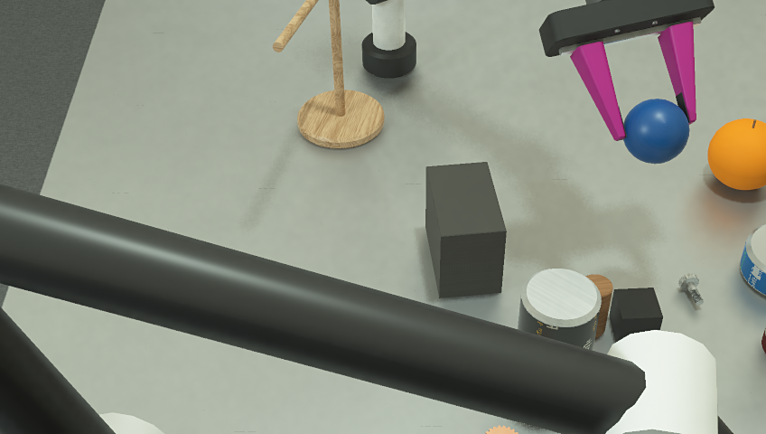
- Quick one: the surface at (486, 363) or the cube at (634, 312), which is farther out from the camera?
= cube at (634, 312)
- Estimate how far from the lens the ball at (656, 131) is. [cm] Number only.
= 87.2
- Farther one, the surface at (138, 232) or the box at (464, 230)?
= box at (464, 230)
